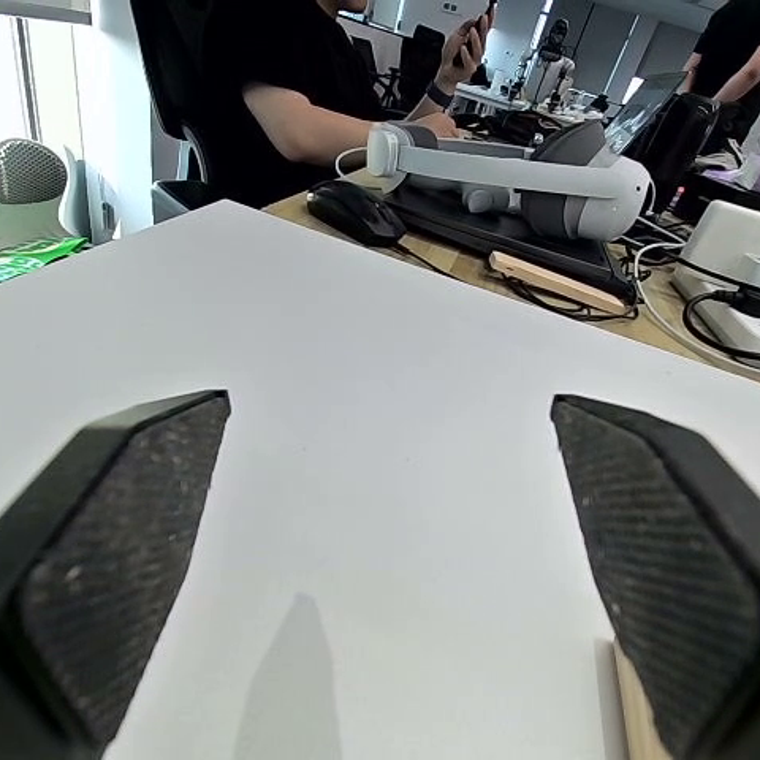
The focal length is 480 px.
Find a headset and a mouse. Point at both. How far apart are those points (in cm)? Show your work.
Headset: at (572, 189), depth: about 45.8 cm
Mouse: at (347, 206), depth: about 45.4 cm
Offset across the image: about 21.5 cm
Depth offset = 45.8 - 45.4 = 0.4 cm
Distance = sqrt(offset across the image^2 + depth offset^2) = sqrt(21.5^2 + 0.4^2) = 21.5 cm
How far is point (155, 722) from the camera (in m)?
0.120
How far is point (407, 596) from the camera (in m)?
0.164
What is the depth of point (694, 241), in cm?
51.5
